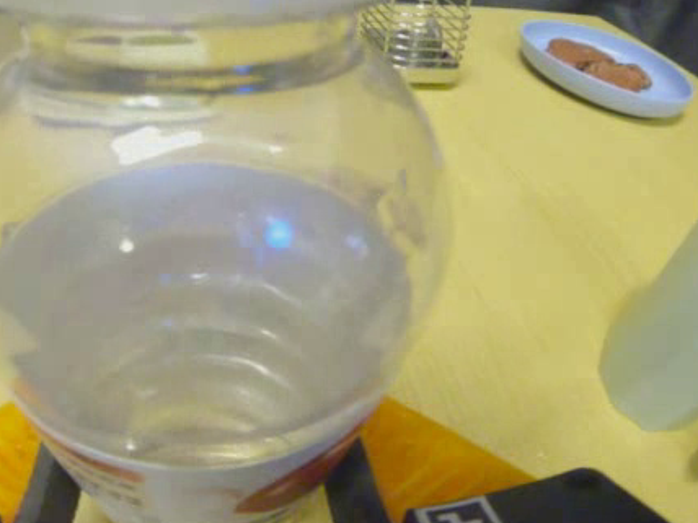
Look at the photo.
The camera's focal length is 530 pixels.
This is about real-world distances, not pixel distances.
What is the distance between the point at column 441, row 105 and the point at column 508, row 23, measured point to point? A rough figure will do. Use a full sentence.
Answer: Measured in 3D, the distance from the point at column 441, row 105 to the point at column 508, row 23 is 12 inches.
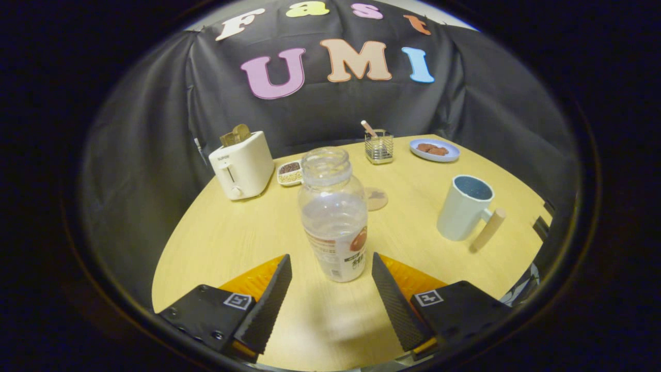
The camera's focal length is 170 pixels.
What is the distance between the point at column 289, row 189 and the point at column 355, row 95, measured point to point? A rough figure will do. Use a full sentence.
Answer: Measured in 3D, the distance from the point at column 289, row 189 to the point at column 355, row 95 is 23 inches.
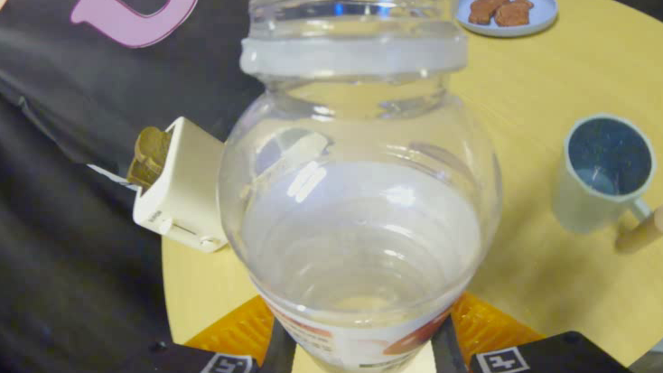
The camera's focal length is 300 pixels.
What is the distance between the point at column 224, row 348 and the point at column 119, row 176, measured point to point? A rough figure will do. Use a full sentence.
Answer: Measured in 3D, the distance from the point at column 224, row 348 to the point at column 119, row 176 is 33 inches.
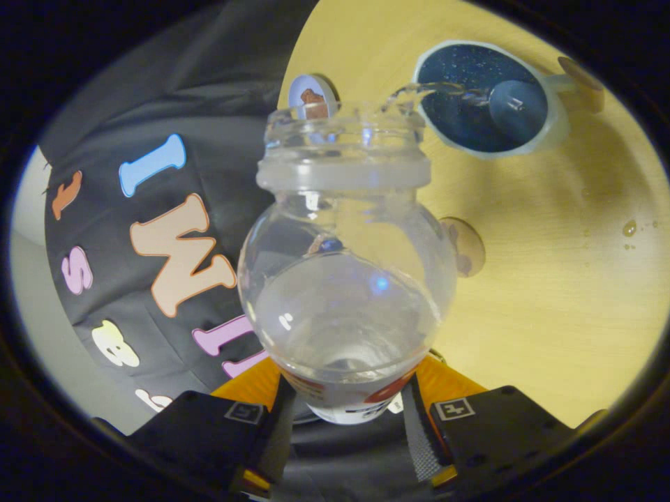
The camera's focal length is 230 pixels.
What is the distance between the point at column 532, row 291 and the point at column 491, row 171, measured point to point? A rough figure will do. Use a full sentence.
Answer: Measured in 3D, the distance from the point at column 532, row 291 to the point at column 491, row 171 is 5 inches.
